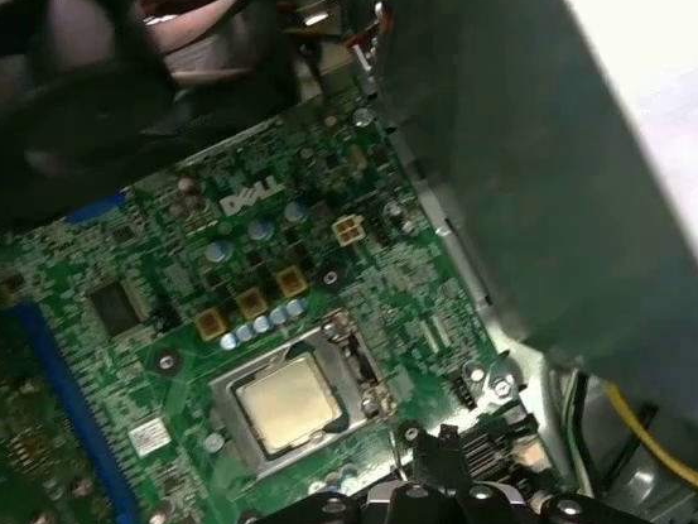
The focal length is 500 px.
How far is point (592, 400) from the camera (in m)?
0.233
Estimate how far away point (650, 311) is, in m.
0.101
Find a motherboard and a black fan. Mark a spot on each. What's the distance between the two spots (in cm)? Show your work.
Motherboard: at (250, 317), depth ≈ 20.3 cm
Black fan: at (104, 97), depth ≈ 10.9 cm
Difference in the image plane ≈ 6.3 cm
Depth difference = 20.3 − 10.9 = 9.4 cm
Distance = √(difference in the image plane² + depth difference²) = √(6.3² + 9.4²) = 11.3 cm
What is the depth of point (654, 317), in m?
0.101
